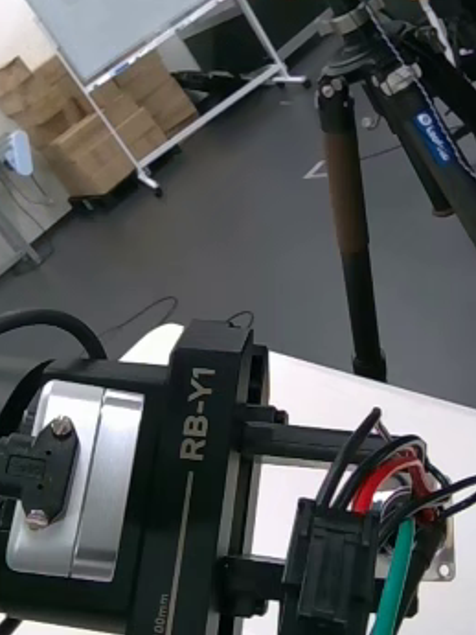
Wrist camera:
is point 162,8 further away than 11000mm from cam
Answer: No
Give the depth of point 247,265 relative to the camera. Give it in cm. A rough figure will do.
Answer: 315cm
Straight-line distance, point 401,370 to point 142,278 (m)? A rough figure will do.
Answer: 1.91m
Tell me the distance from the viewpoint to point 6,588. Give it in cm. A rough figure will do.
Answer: 24cm
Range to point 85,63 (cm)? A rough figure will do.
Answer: 454cm
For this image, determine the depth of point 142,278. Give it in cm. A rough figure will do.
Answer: 373cm
